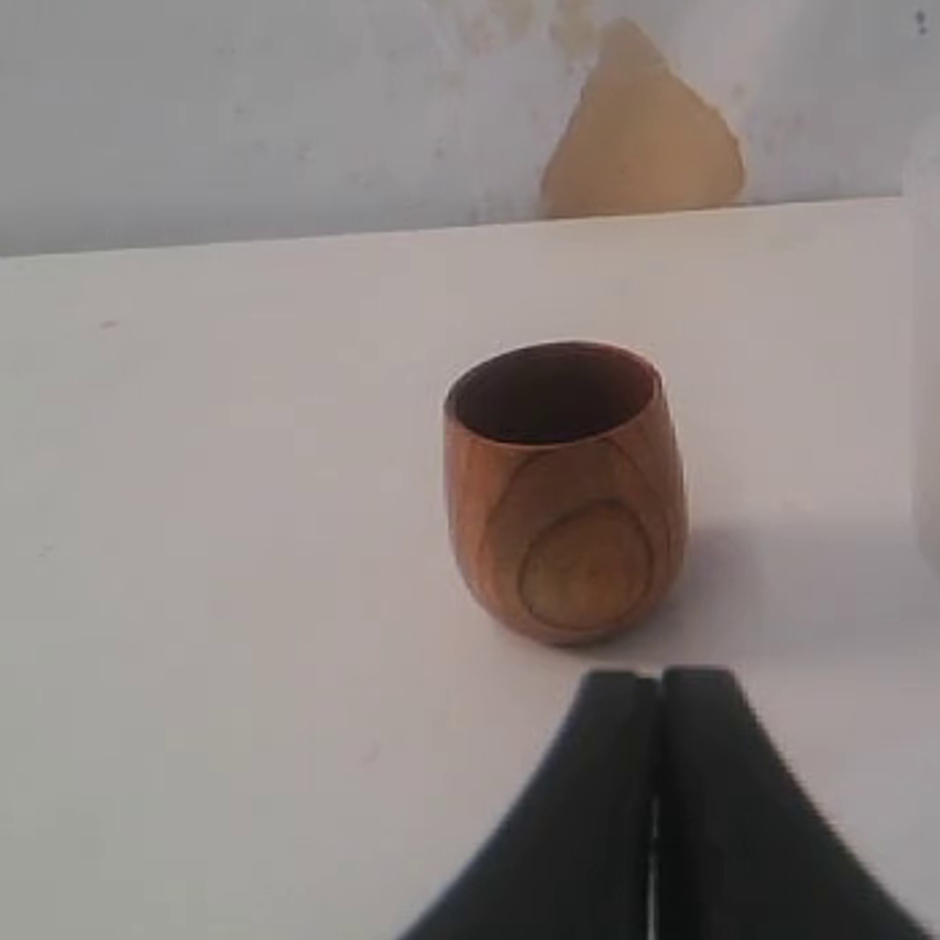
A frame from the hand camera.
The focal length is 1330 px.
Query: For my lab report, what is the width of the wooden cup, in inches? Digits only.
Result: 2.7
